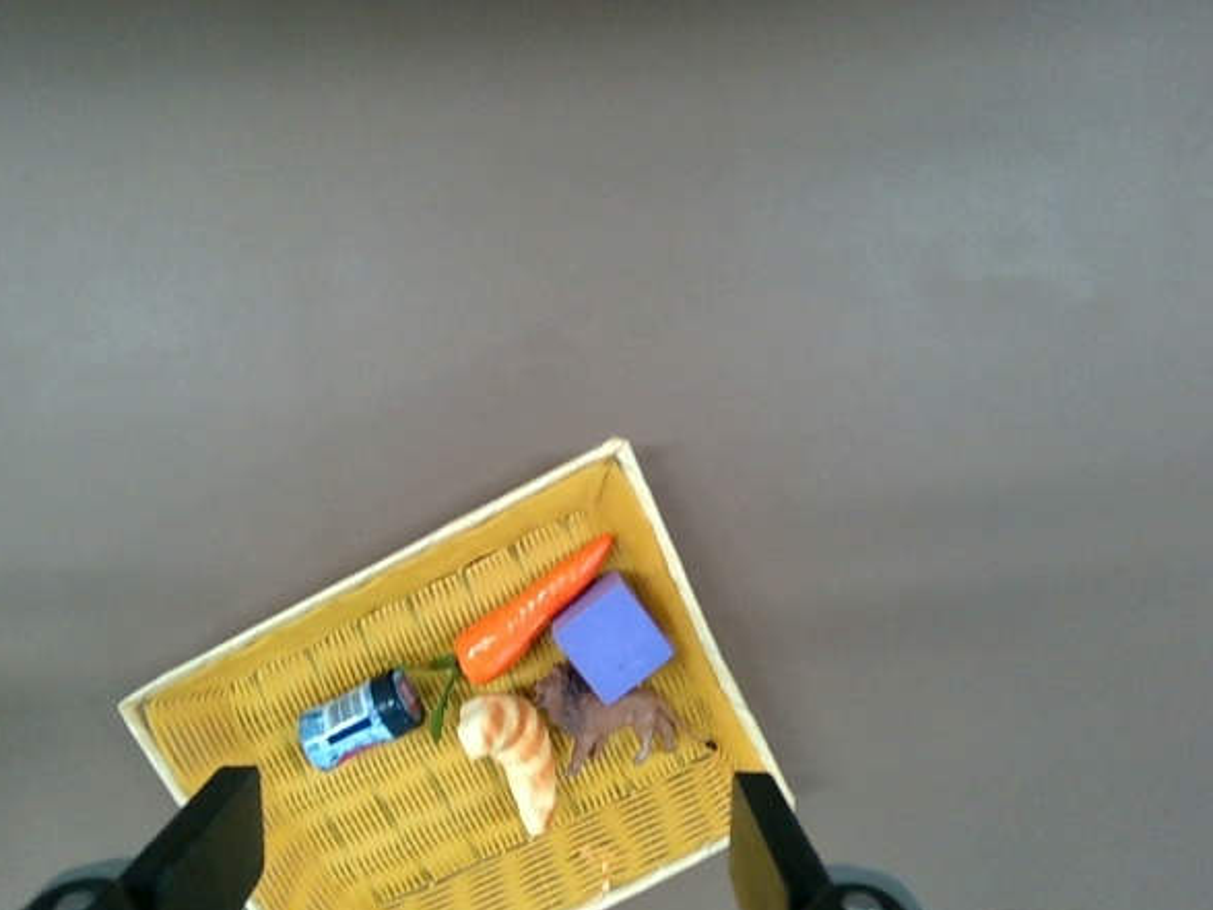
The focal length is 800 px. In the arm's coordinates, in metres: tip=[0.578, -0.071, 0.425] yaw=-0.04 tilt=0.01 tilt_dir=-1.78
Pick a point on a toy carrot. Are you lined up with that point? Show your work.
Toy carrot: pixel (496, 640)
Going straight down, the gripper lands at: (537, 514)
Offset right in the image: about -0.031 m
Offset up in the image: about -0.090 m
Image right, in the arm's axes = (cos(yaw), sin(yaw)) = (cos(-0.04), sin(-0.04)) = (0.999, -0.040)
Image up, in the arm's axes = (-sin(yaw), cos(yaw)) = (0.040, 0.999)
Move = offset right * image right + offset up * image up = -0.031 * (0.999, -0.040) + (-0.090) * (0.040, 0.999) = (-0.035, -0.089) m
Goal = tip + move = (0.578, -0.071) + (-0.035, -0.089) = (0.543, -0.160) m
Length of the move = sqrt((-0.035)^2 + (-0.089)^2) = 0.096 m
Lined up (within 0.02 m)? 0.096 >= 0.02, so no
